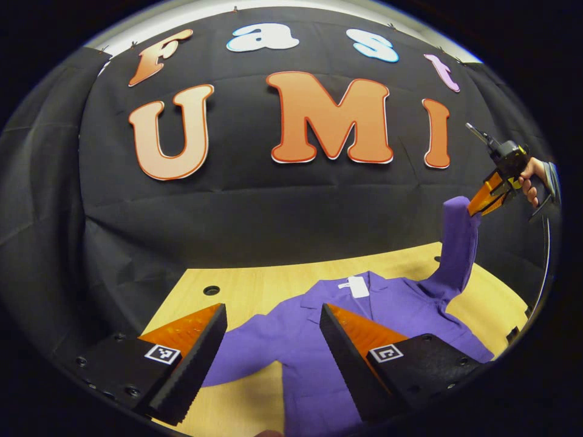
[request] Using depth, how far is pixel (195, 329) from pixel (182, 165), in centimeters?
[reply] 55.8
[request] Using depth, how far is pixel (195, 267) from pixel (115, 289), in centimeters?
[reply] 44.6
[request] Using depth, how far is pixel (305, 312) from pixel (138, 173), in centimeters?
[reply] 72.9
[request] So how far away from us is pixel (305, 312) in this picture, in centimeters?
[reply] 46.6
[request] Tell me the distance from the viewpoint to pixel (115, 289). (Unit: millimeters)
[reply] 536
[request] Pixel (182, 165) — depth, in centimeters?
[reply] 50.3
